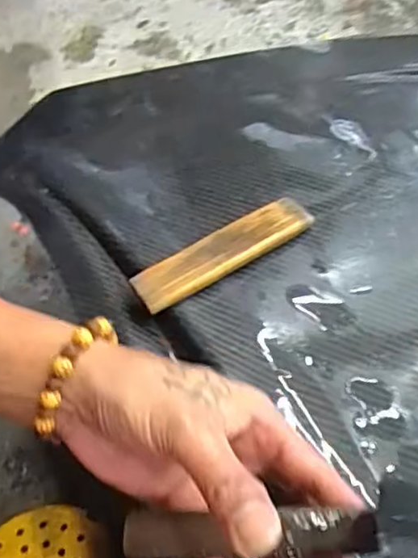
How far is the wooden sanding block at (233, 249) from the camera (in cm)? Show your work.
Edges: (139, 299), (306, 209)
Actual span ≈ 15.0 cm
Span in pixels = sqrt((306 - 139)^2 + (299 - 209)^2) = 190 px
Focal length ≈ 610 px
Depth = focal length * actual span / span in pixels = 610 * 15.0 / 190 = 48.2 cm
